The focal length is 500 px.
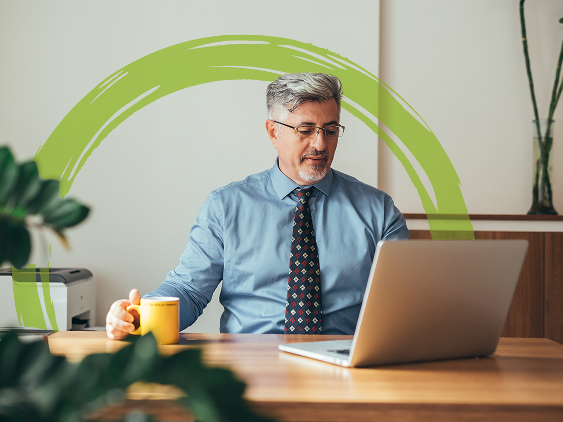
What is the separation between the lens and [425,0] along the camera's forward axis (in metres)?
2.98

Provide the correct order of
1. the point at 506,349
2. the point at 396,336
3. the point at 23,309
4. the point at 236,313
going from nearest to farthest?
1. the point at 396,336
2. the point at 506,349
3. the point at 236,313
4. the point at 23,309

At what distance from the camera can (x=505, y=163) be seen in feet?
9.90

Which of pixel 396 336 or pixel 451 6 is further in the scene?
pixel 451 6

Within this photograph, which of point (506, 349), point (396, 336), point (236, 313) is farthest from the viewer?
point (236, 313)

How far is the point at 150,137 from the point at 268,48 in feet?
2.85

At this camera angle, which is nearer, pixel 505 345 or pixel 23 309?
pixel 505 345

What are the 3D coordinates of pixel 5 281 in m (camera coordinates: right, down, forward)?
(-1.41, 0.36, 2.51)

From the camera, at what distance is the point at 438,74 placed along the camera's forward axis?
3000mm

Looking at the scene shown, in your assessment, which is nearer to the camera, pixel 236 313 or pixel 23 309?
pixel 236 313

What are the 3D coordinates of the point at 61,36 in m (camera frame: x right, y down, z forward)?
(-1.28, -1.02, 2.87)

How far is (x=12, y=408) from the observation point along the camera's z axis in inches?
9.6

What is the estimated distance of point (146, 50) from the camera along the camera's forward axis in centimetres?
287

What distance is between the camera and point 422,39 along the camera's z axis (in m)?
2.99

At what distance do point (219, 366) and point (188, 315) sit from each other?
143 centimetres

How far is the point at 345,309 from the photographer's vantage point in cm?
178

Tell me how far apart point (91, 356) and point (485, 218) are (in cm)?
275

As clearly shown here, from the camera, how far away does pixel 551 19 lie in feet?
9.93

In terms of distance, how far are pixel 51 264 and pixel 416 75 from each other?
2401mm

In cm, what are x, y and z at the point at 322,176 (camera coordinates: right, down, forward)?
(15, -13, 191)

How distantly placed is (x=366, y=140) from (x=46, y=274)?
1893mm

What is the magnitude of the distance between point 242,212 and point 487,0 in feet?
7.16

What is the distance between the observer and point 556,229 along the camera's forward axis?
2.72 metres
